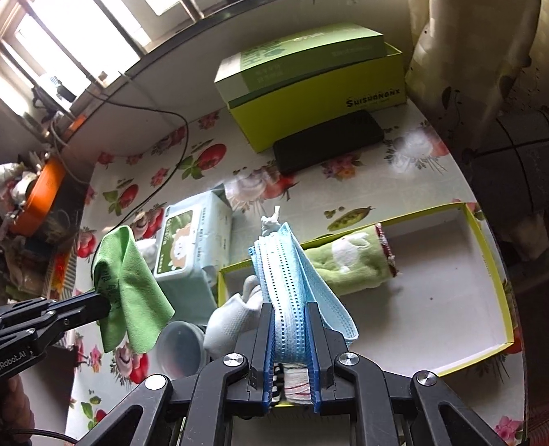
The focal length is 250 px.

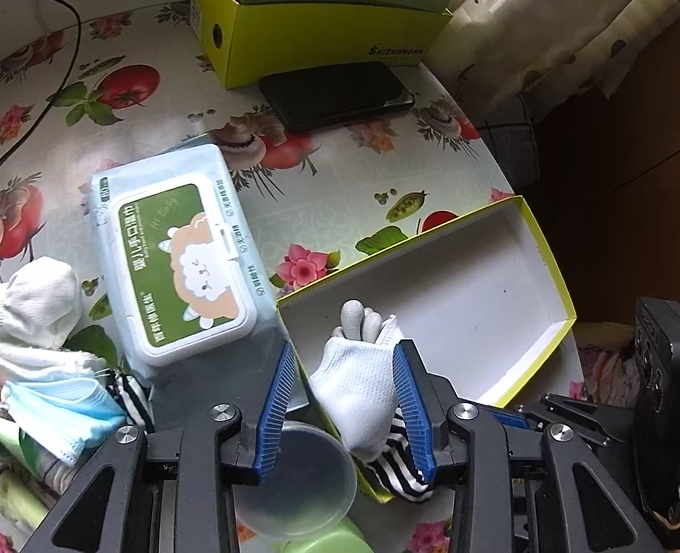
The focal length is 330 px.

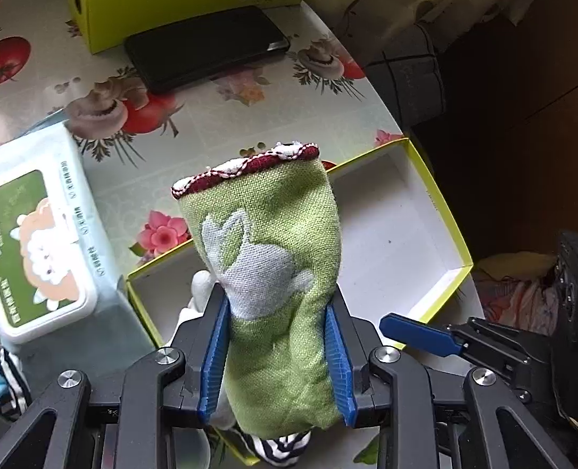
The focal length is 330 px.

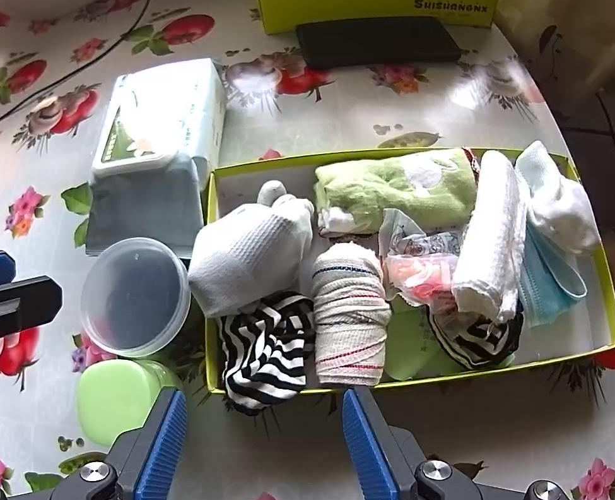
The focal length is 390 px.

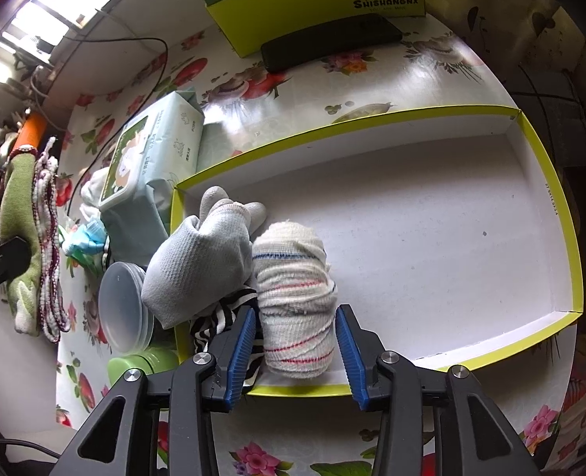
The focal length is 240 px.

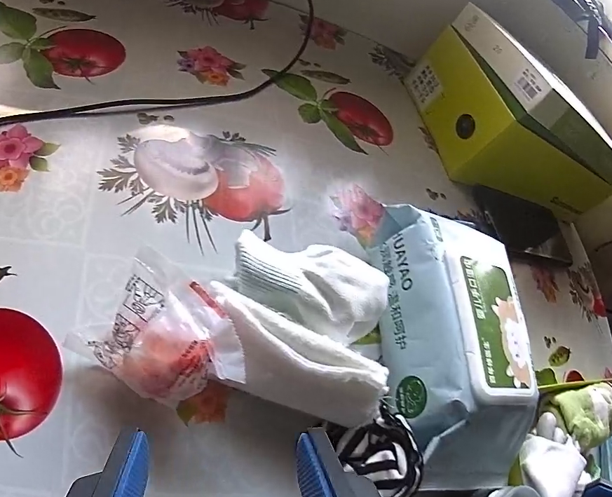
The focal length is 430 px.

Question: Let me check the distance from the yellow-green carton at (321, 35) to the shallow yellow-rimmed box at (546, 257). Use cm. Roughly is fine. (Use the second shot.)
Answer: 33

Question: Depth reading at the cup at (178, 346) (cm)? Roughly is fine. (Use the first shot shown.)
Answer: 23

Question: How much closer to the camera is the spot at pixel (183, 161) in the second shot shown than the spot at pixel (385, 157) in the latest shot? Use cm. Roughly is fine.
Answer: 21

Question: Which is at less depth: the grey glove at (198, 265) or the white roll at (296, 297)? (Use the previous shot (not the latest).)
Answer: white roll

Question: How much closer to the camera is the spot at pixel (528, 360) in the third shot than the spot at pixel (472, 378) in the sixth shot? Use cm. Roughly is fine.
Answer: 6

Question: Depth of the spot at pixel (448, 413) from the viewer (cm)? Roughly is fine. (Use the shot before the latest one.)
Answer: 5

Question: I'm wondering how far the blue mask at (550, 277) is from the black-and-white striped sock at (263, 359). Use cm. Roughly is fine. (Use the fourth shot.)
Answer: 20

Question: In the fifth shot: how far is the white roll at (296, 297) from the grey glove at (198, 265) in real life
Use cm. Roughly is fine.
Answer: 6

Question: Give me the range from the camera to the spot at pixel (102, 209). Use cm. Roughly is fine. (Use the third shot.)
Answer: 21

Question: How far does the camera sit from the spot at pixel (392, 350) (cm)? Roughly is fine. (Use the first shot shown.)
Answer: 20

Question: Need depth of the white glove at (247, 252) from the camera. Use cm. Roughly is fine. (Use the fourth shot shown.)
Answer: 21

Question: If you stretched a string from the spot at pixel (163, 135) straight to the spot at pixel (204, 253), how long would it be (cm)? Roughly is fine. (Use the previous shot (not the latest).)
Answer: 12

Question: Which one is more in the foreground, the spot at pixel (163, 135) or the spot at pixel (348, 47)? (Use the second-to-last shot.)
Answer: spot at pixel (163, 135)

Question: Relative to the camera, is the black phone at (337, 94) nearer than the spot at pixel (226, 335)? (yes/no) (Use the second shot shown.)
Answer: no

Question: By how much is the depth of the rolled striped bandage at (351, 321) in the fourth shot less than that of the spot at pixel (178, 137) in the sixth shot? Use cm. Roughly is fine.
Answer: 7

